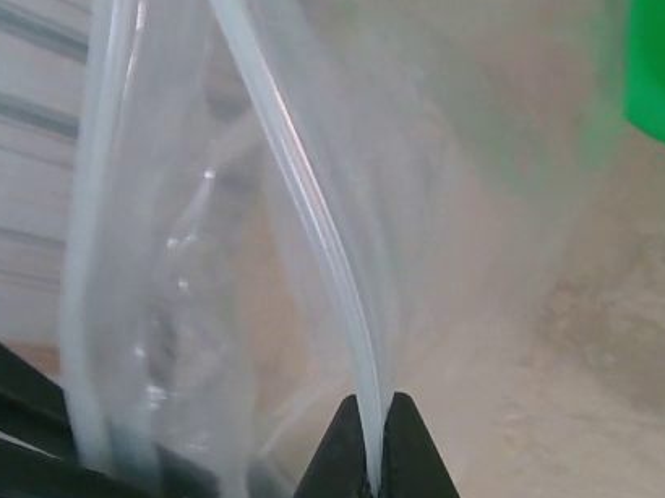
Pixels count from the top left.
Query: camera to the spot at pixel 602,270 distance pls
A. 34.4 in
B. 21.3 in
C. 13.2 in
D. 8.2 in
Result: C. 13.2 in
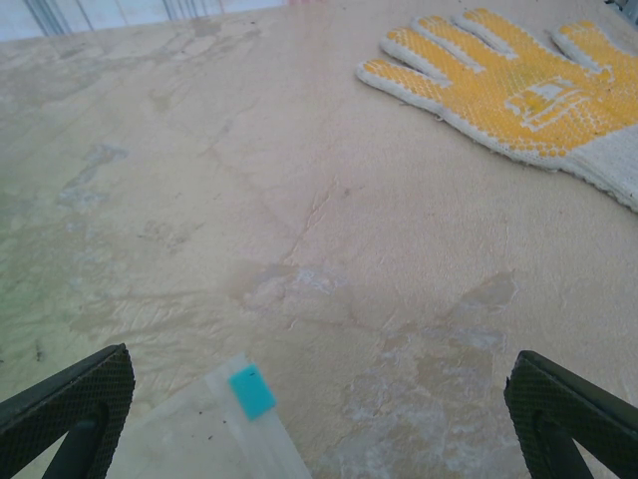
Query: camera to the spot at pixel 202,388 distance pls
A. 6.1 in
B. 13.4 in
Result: A. 6.1 in
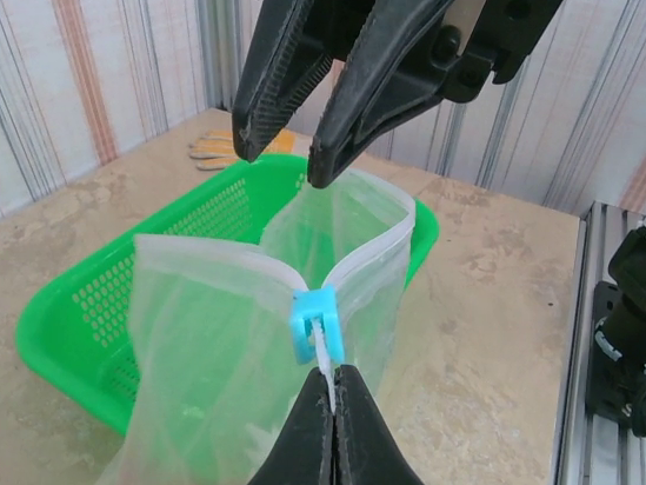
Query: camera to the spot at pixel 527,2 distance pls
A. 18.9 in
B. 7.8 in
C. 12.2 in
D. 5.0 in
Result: D. 5.0 in
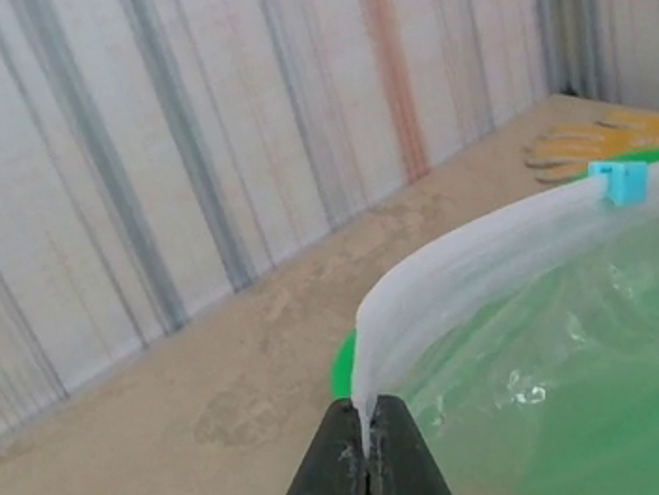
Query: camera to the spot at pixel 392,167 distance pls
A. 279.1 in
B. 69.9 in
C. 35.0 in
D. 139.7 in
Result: C. 35.0 in
